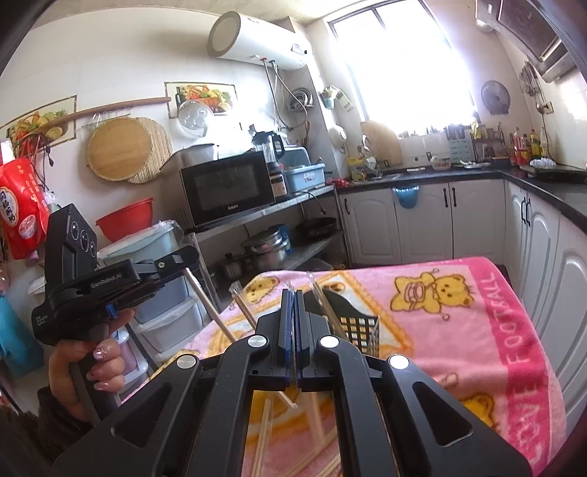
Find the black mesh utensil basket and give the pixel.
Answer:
(357,327)

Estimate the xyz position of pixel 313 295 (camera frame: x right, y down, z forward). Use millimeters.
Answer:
(32, 80, 325)

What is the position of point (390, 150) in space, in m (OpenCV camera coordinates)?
(0.887, -0.811, 1.759)

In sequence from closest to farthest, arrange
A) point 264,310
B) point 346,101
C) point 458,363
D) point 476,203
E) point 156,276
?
point 156,276 → point 458,363 → point 264,310 → point 476,203 → point 346,101

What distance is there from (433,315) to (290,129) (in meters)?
1.873

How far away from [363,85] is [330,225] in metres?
1.510

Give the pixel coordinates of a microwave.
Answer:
(228, 191)

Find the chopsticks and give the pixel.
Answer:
(211, 309)

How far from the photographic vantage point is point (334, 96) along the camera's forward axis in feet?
5.785

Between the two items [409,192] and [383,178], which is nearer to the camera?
[409,192]

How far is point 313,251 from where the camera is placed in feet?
4.635

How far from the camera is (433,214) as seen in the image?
1.269 meters

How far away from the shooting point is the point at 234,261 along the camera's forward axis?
4.105 feet

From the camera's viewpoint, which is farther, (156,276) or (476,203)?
(476,203)

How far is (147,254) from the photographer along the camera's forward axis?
71.4 cm

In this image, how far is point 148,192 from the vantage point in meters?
1.001

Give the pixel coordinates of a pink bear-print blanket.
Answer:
[477, 330]

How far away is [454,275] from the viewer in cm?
47.9

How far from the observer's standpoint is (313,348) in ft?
0.262

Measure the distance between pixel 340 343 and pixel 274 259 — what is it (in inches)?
44.14

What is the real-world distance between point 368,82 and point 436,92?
2.241 ft
